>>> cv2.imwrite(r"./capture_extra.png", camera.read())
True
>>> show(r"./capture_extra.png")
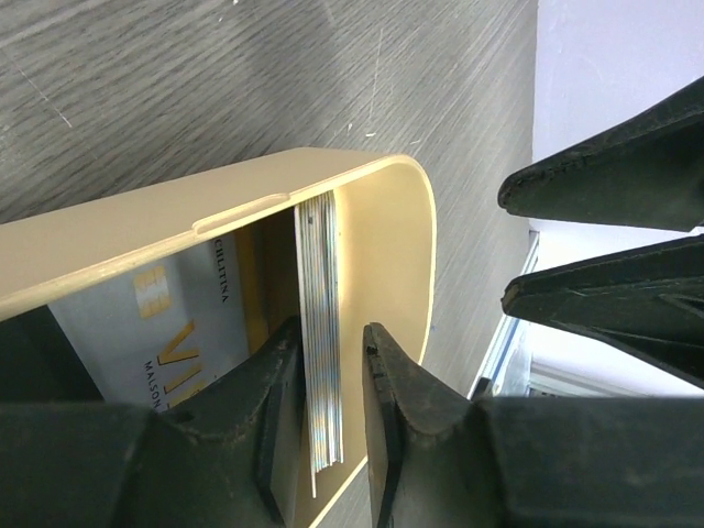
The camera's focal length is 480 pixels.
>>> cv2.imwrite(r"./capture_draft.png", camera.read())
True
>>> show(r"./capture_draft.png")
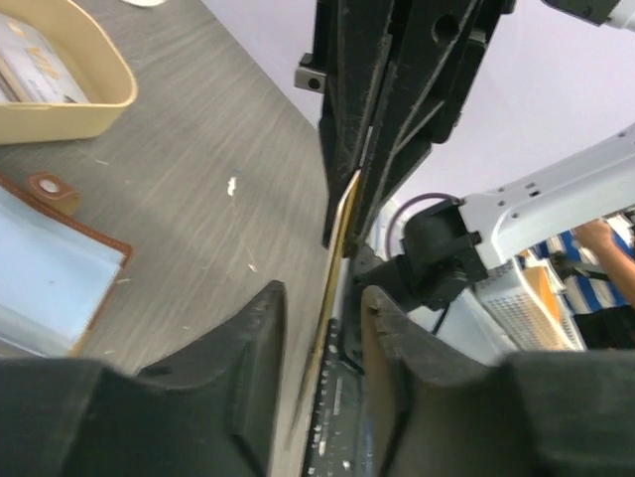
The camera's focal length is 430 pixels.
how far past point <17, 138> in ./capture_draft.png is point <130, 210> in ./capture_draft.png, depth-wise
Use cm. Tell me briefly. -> Just about 5.3 cm.
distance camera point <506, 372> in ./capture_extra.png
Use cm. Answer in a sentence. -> Point <506, 372> in ./capture_extra.png sits about 58.1 cm away.
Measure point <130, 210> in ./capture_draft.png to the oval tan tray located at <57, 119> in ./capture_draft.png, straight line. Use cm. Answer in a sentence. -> That's roughly 7.4 cm.
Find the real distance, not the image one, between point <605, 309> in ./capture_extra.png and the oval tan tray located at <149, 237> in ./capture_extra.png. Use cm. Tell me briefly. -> About 10.8 cm apart.
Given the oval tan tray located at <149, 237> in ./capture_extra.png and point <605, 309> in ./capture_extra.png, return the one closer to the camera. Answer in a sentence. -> The oval tan tray located at <149, 237> in ./capture_extra.png is nearer.
